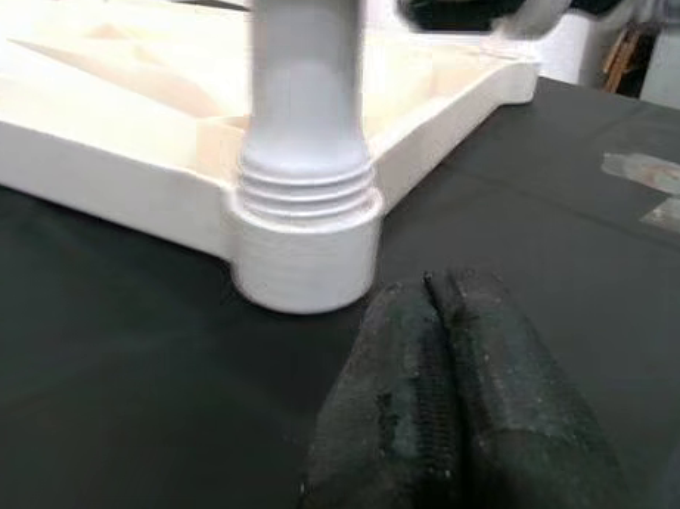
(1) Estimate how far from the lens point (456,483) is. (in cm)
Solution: 6.0
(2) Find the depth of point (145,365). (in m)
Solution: 0.232
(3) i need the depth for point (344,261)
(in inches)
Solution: 9.8
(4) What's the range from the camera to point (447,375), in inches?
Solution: 2.7
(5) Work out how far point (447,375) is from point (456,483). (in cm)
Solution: 1.3
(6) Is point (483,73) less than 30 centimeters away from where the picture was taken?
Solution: No
